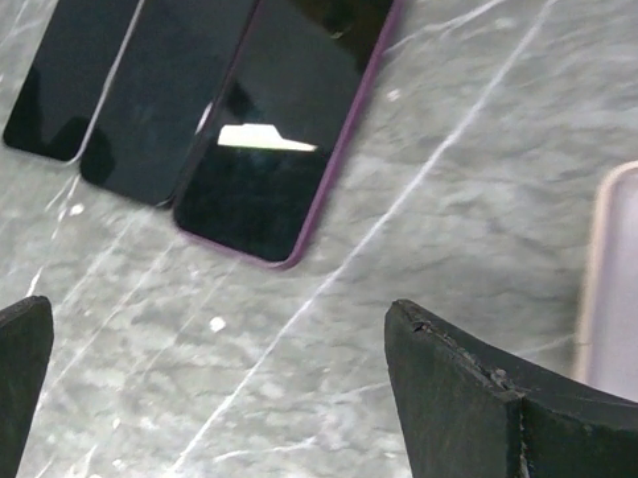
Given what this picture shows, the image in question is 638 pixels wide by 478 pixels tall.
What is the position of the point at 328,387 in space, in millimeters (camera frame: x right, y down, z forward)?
(3, 61, 237)

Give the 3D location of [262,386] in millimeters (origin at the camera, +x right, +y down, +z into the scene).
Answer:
(-25, 63, 245)

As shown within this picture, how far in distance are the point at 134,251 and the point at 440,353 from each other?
20.9 cm

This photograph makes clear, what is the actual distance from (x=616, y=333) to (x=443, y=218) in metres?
0.073

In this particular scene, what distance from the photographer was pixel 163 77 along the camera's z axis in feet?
0.978

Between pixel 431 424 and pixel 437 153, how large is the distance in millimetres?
155

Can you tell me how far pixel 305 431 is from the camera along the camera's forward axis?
235 mm

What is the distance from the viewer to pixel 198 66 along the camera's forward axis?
0.292 metres

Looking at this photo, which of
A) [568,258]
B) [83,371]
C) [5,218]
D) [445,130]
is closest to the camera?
[568,258]

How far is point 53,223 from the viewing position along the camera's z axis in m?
0.305

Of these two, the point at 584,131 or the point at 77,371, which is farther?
the point at 77,371

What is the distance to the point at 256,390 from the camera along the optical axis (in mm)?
245

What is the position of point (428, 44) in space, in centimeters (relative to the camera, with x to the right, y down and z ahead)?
(4.8, -8.8, 26.7)

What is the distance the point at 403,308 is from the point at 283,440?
0.405 feet

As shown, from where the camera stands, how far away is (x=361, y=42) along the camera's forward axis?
0.874 feet

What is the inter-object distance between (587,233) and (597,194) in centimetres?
1.5

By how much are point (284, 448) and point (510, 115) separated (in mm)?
165

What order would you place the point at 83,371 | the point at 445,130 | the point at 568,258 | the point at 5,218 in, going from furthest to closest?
the point at 5,218, the point at 83,371, the point at 445,130, the point at 568,258

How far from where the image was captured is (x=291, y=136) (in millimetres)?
265

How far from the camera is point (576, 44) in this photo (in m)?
0.247

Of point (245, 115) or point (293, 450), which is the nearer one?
point (293, 450)

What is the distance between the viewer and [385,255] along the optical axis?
0.807 feet

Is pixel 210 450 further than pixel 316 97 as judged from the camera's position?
No
